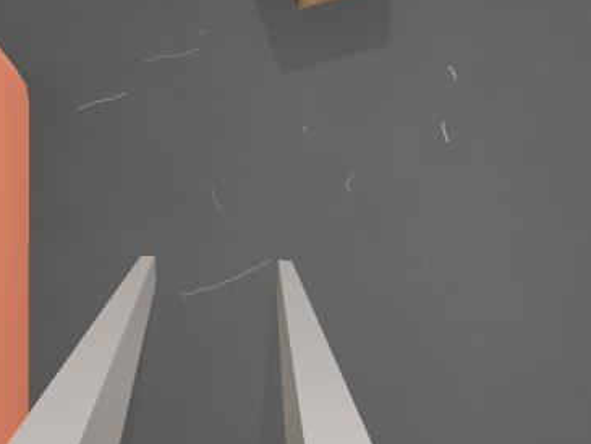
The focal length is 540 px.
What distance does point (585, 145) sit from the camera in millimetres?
216

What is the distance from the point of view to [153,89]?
0.210 meters

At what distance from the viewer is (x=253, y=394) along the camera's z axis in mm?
181

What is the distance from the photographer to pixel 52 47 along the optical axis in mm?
213

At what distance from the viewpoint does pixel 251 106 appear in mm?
211

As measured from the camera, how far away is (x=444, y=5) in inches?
9.06

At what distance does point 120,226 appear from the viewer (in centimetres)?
19.4

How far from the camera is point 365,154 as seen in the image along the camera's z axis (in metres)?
0.209
